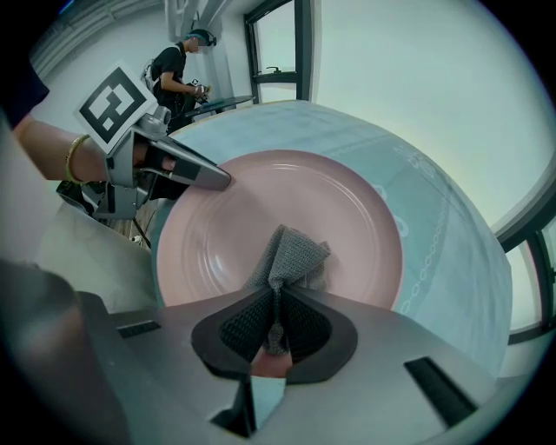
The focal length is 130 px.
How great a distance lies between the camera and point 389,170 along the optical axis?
22.2 centimetres

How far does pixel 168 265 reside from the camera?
10.7 cm

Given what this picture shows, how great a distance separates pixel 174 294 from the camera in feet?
0.319

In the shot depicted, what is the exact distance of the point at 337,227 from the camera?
15.4 cm

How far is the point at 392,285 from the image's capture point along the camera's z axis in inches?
3.66

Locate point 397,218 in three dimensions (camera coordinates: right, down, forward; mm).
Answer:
(179, -4, 157)

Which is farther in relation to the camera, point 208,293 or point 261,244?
point 261,244

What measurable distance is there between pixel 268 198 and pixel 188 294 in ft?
0.488

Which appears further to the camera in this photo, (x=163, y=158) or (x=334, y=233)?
(x=334, y=233)

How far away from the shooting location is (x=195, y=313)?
0.054 m

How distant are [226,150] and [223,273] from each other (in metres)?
0.272

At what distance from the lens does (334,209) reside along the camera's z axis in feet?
0.543

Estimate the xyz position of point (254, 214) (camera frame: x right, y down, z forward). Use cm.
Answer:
(-3.1, -0.9, 16.7)

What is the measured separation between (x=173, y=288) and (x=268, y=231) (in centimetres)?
12.0

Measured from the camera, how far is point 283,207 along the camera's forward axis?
0.175 m

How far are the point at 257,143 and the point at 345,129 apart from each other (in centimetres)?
28.4

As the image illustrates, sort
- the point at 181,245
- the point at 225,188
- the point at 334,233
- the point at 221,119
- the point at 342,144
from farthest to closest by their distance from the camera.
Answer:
the point at 221,119 > the point at 342,144 > the point at 225,188 > the point at 334,233 > the point at 181,245

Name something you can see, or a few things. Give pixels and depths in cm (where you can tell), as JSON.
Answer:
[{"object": "small grey cloth", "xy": [290, 254], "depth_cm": 11.1}, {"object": "person", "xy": [177, 70]}]
